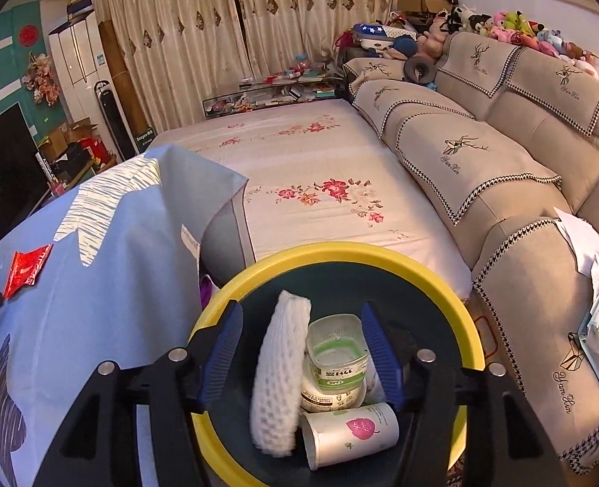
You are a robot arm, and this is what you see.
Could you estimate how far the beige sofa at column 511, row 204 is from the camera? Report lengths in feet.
1.8 ft.
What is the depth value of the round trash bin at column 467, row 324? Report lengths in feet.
0.5 ft.
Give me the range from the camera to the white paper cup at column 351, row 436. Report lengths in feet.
0.6 ft.
